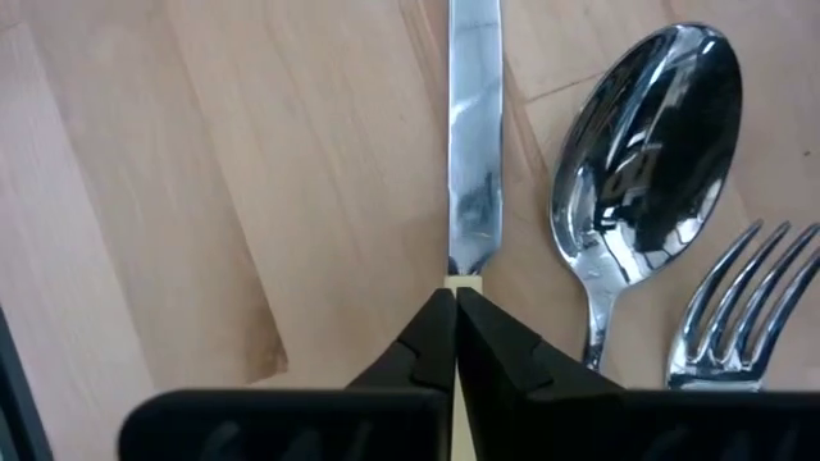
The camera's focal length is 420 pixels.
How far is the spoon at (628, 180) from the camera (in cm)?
11.2
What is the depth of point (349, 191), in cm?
12.3
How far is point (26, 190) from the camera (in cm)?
13.2
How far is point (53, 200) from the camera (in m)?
0.132
